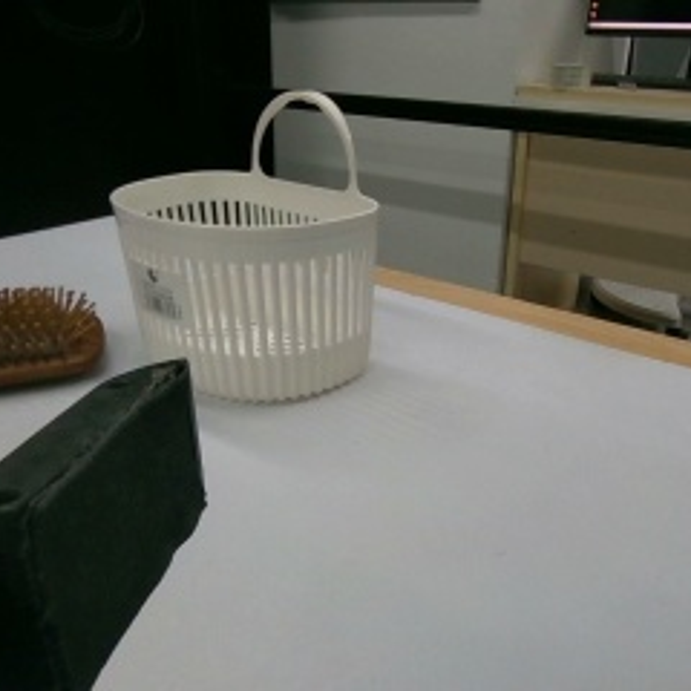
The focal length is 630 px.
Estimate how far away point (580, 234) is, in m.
1.49
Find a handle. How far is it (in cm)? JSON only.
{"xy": [309, 96], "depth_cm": 36.7}
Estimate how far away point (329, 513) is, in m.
0.26
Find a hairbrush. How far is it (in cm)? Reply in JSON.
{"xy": [4, 338], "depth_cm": 35.5}
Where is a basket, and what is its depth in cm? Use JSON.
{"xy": [246, 243], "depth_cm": 29.7}
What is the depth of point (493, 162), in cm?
150.6
